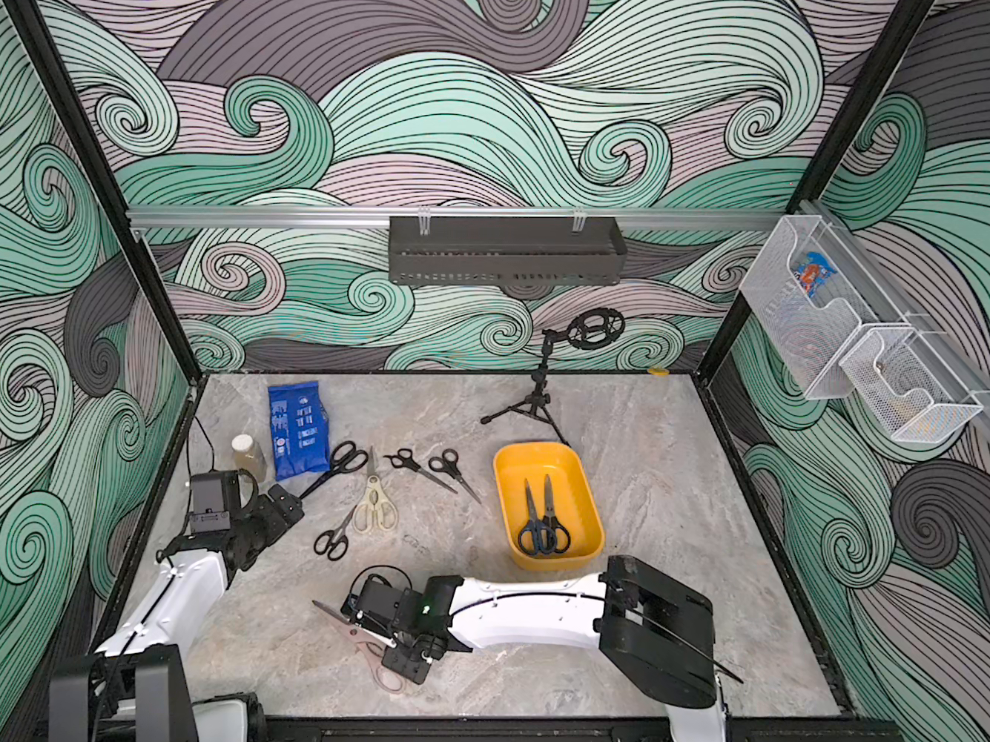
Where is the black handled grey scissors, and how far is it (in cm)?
(334, 544), 95.9 cm
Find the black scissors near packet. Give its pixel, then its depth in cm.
(345, 458), 107.8 cm
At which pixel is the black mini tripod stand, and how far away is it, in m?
(598, 328), 0.920 m
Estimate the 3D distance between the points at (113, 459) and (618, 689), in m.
0.928
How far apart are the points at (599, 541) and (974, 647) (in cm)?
46.0
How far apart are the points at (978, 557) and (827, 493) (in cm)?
24.8
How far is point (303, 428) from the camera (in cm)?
108.1
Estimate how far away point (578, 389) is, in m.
1.212
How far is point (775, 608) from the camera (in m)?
0.889
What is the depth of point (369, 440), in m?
1.118
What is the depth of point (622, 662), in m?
0.466
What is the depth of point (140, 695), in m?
0.416
